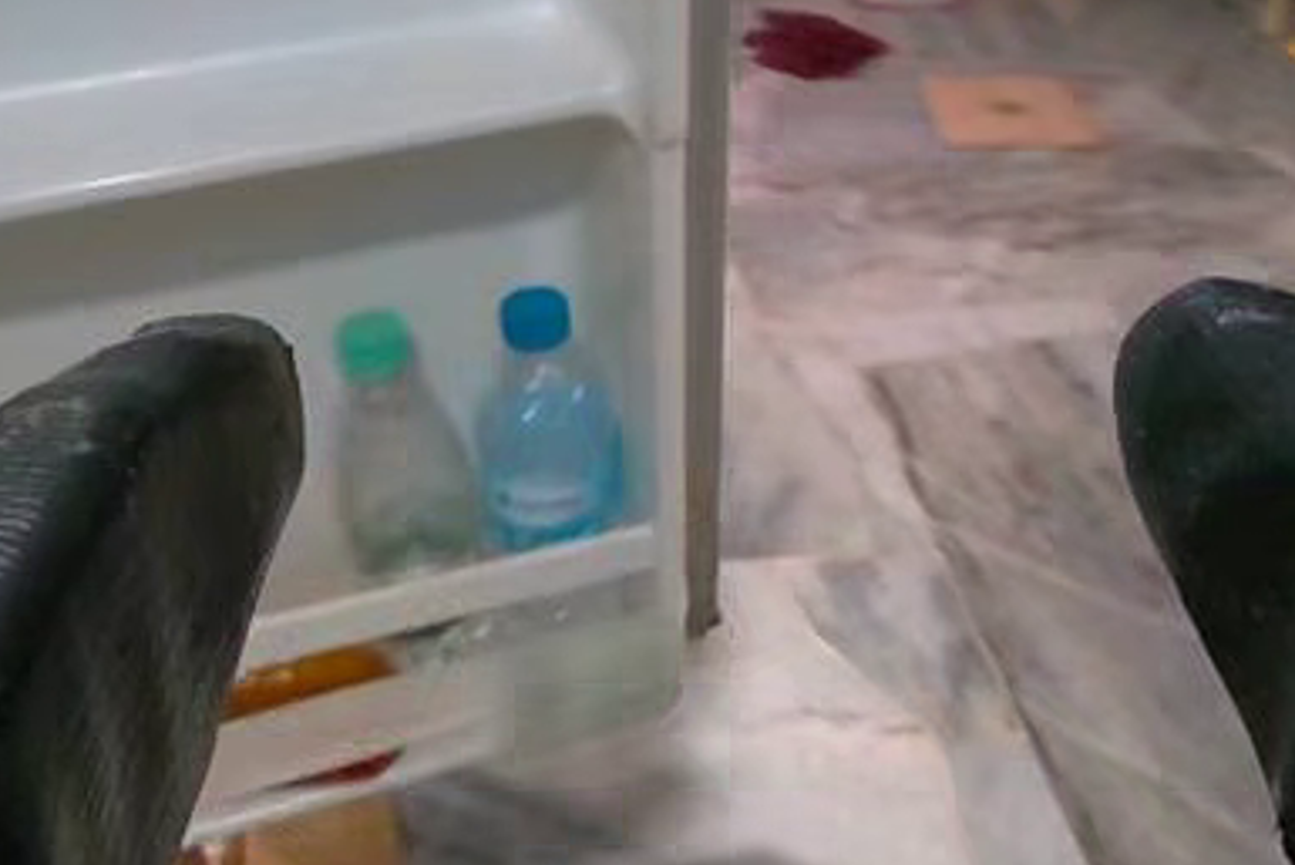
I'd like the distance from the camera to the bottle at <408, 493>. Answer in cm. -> 59.1 centimetres
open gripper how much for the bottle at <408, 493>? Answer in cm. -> 5.3 centimetres
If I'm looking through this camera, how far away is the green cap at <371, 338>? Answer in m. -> 0.552 metres
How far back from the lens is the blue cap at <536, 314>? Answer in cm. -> 57.0 centimetres
